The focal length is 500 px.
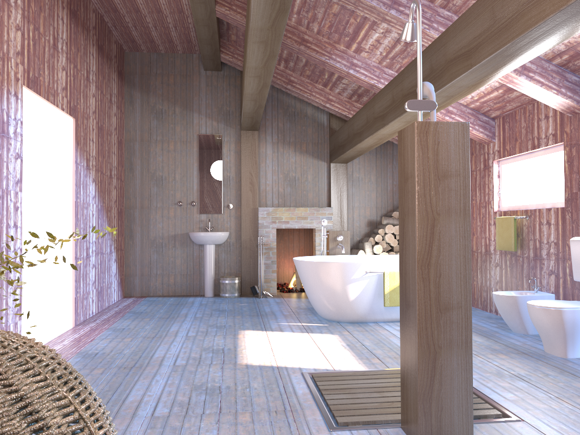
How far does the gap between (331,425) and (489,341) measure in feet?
7.85

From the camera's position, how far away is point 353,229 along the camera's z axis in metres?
7.81

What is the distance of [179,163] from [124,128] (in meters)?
0.94

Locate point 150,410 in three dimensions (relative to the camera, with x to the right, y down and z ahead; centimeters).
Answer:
(-76, 106, 275)

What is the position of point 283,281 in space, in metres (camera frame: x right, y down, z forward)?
(-0.11, 1.12, 8.84)

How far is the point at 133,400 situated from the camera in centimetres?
292

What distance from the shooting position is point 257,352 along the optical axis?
13.2ft

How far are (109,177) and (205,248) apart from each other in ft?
5.45

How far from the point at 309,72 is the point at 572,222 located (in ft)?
12.5

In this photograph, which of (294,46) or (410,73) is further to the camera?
(294,46)

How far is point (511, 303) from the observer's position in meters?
4.57

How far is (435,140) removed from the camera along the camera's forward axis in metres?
2.28

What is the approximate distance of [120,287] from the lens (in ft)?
23.5

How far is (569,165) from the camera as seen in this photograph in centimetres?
441

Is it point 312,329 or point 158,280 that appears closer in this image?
point 312,329

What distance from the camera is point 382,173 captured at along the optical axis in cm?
788

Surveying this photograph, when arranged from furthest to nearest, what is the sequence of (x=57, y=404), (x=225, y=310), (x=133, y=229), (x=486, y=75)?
(x=133, y=229) > (x=225, y=310) > (x=486, y=75) > (x=57, y=404)

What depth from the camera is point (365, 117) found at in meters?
5.64

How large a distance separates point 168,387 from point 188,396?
236mm

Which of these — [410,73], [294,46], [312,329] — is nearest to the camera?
[410,73]

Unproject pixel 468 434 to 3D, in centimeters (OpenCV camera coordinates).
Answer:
(81, 98, 227)

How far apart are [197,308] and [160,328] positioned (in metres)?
1.19

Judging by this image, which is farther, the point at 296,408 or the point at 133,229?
the point at 133,229
